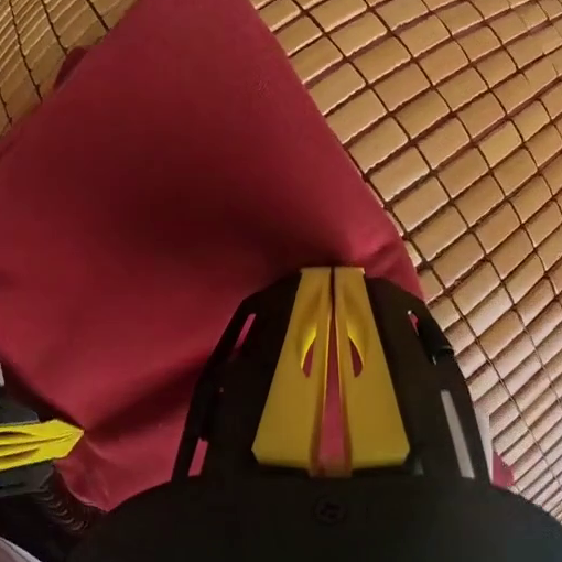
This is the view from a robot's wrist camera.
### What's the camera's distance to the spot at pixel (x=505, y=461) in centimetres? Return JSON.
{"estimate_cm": 17.5}

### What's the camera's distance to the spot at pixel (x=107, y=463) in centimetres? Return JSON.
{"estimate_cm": 21.2}

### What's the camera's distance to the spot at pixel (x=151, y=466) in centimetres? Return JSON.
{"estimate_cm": 20.5}

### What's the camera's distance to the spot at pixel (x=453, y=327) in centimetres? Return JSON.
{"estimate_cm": 16.2}

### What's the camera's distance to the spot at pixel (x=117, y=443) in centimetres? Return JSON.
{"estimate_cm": 20.6}

